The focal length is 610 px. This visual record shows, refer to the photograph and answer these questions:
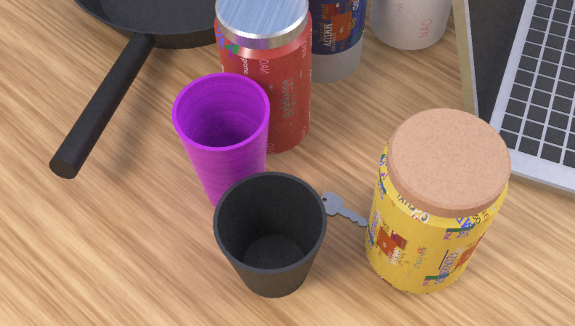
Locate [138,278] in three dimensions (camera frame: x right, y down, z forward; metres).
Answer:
(-0.119, 0.092, 0.486)

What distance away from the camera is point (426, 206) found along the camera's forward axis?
0.367 metres

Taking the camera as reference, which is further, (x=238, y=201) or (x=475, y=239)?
(x=238, y=201)

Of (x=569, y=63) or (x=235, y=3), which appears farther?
(x=569, y=63)

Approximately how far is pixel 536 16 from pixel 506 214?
9.02 inches

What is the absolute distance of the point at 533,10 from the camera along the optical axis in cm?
62.2

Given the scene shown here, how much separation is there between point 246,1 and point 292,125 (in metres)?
0.117

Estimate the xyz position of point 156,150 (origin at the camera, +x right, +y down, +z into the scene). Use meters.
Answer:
(-0.118, -0.011, 0.552)

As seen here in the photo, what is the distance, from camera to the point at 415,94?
0.582 metres

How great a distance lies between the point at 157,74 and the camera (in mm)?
601

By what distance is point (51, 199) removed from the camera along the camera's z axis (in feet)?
1.728

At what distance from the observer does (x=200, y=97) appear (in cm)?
46.4

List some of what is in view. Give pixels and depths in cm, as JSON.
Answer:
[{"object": "jar", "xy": [435, 198], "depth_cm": 36.3}, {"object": "cup", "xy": [223, 124], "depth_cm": 49.6}, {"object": "key", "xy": [338, 209], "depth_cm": 51.2}]

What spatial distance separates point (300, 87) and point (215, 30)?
81 millimetres

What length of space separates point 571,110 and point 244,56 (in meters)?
0.311

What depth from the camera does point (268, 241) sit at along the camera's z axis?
49.7 centimetres

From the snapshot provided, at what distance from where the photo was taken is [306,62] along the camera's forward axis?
0.469 meters

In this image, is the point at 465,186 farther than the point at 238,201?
No
